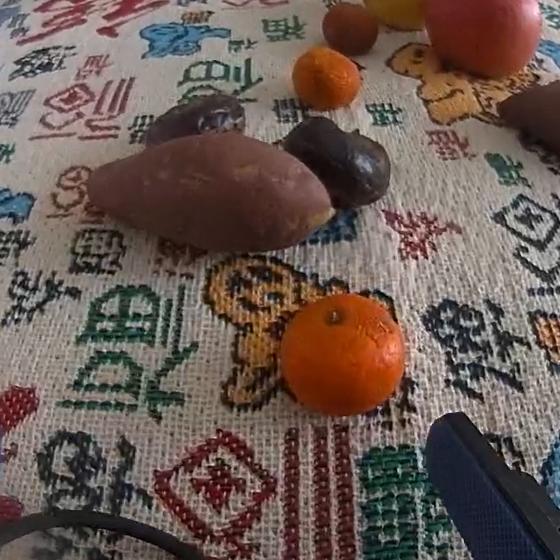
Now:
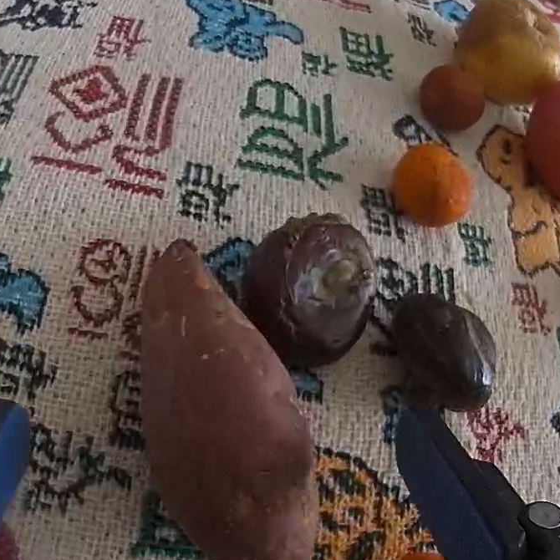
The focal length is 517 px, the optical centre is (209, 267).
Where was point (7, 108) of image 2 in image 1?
[14, 119]
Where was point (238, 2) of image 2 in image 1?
[181, 26]
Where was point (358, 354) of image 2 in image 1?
hidden
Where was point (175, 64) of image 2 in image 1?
[130, 71]
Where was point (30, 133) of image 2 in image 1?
[29, 127]
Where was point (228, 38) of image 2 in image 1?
[171, 48]
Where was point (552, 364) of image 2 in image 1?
[482, 177]
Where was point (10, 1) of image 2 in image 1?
[16, 66]
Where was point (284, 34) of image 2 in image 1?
[215, 35]
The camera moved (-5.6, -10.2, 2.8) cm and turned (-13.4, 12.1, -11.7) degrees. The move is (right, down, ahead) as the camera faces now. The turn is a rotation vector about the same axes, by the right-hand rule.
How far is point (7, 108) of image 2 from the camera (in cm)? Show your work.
In image 1: (14, 119)
Lens distortion: too large to triangulate
Depth: about 18.4 cm
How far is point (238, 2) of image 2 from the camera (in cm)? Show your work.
In image 1: (181, 26)
Lens distortion: too large to triangulate
Depth: about 24.1 cm
